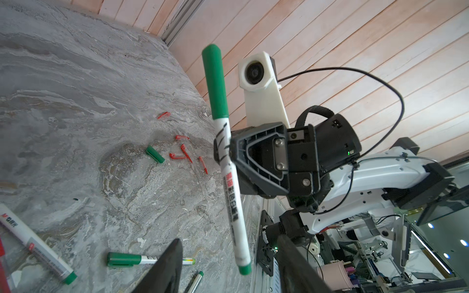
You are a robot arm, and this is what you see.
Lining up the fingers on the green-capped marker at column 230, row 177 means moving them 0 centimeters to the left and 2 centimeters up.
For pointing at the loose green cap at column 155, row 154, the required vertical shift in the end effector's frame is down.
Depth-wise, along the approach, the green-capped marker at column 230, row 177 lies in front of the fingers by 3 centimeters.
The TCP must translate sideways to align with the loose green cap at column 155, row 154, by 15 centimeters to the left.
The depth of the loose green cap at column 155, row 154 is 33 centimeters.
